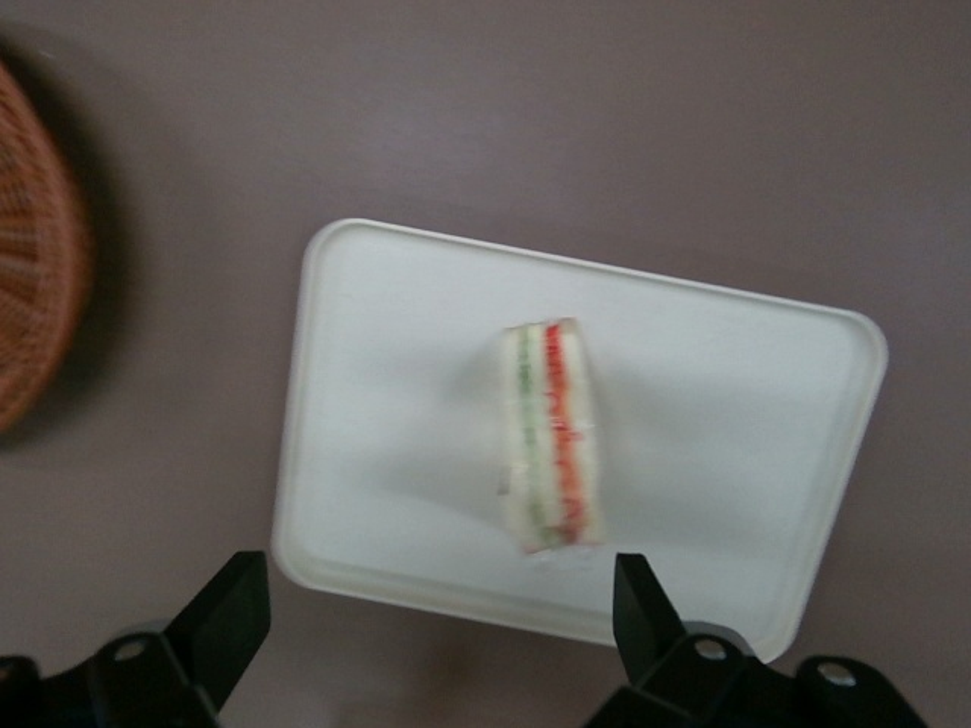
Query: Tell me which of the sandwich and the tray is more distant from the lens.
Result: tray
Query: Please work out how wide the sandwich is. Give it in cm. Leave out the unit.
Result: 5.6
